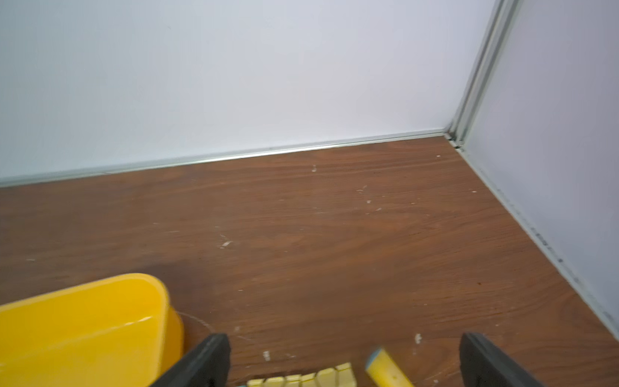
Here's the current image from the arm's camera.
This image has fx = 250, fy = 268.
**Question:** Estimate the camera's range to the point at <502, 74>. (Unit: m) Answer in a sentence.
**Answer:** That's 0.416 m.

**Question:** depth from camera for the point at <81, 184>
(Unit: m) Answer in a sentence.
**Answer:** Its depth is about 0.506 m.

**Question:** What's the camera depth reading for the point at <357, 163> in m? Tell me briefly.
**Answer:** Close to 0.511 m.

**Question:** How far does the point at <602, 310> lie from the point of view of this shot in m? Tell me briefly.
**Answer:** Roughly 0.271 m from the viewpoint.

